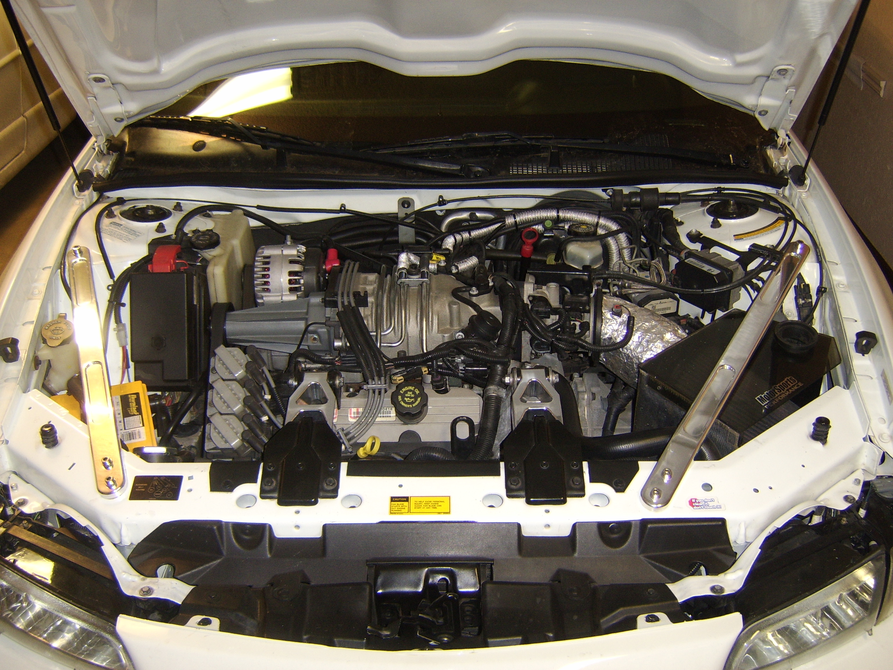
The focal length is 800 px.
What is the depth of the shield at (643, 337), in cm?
137.0
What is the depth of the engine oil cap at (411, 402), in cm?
125.0
